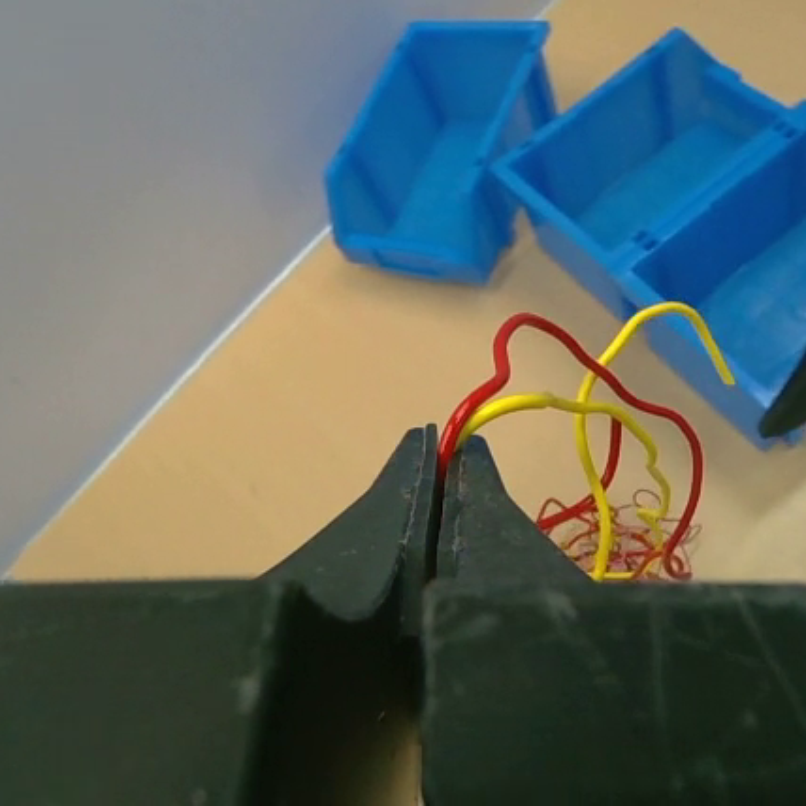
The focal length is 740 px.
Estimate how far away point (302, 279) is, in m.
0.764
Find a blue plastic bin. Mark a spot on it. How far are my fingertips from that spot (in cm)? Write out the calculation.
Where the fingertips would meet: pixel (447, 445), depth ≈ 14.9 cm
Blue plastic bin: pixel (419, 208), depth ≈ 76.0 cm
Forward = object depth − fingertip depth = 76.0 − 14.9 = 61.1 cm
Right of the fingertips ≈ -5.3 cm
Down from the fingertips ≈ -17.7 cm
Distance = √(forward² + right² + down²) = √(61.1² + (-5.3)² + (-17.7)²) = 63.8 cm
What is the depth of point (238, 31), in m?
0.617
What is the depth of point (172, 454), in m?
0.704
